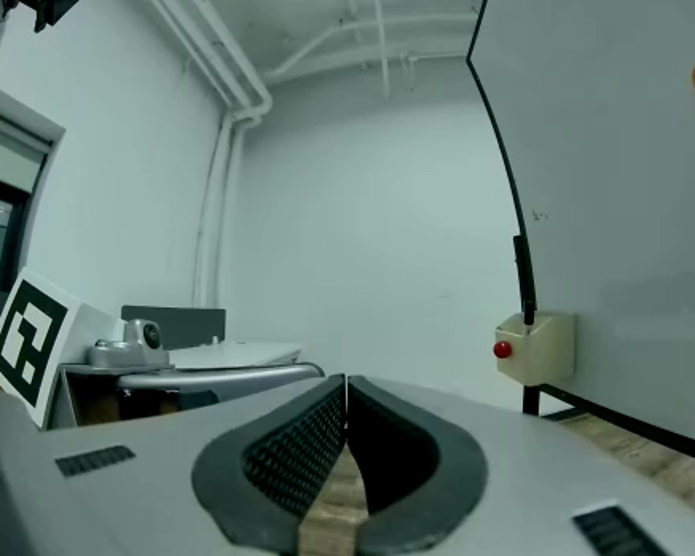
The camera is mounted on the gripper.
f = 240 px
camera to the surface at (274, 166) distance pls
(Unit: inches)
82.6 inches, roughly.
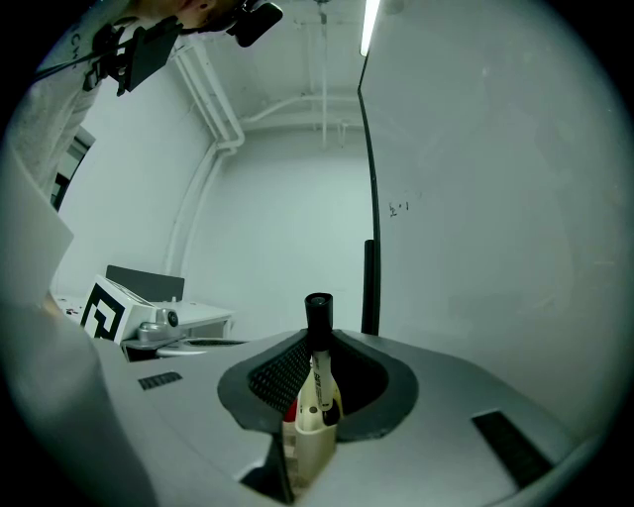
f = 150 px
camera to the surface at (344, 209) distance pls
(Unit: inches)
66.7 inches, roughly.
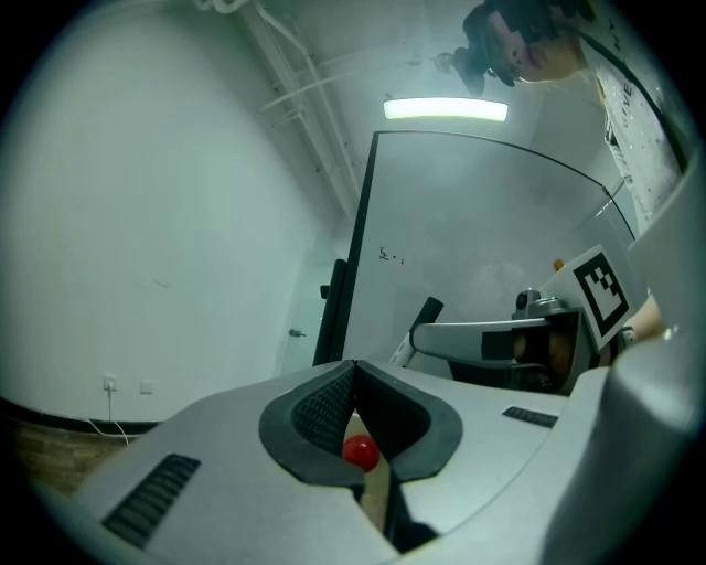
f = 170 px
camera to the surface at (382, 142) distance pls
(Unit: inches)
18.0 inches, roughly.
